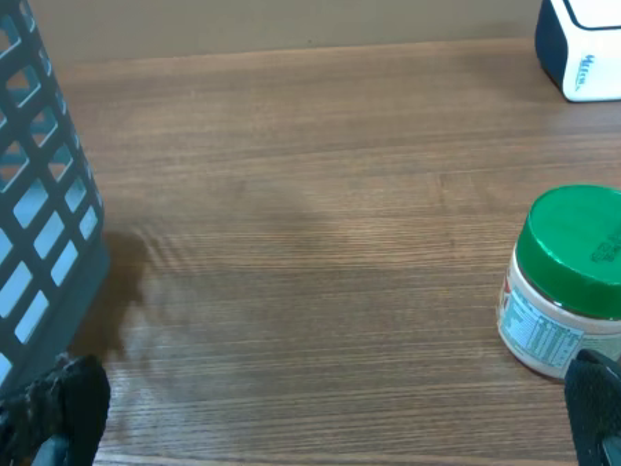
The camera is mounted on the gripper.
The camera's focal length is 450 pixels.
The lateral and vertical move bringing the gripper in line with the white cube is 0.24 metres right and 0.04 metres up.
